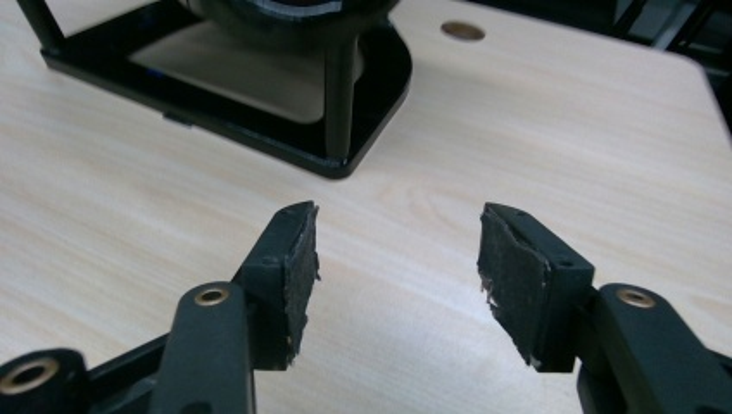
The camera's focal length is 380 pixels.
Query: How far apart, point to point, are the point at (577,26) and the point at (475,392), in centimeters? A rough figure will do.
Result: Roughly 114 cm.
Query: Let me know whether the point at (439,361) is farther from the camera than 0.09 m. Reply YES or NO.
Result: YES.
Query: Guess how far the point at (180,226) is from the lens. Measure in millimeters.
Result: Roughly 209 mm.
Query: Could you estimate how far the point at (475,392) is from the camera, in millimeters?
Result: Roughly 166 mm.
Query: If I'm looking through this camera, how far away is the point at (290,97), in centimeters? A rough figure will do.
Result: Roughly 30 cm.
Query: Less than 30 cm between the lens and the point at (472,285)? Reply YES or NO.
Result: YES.
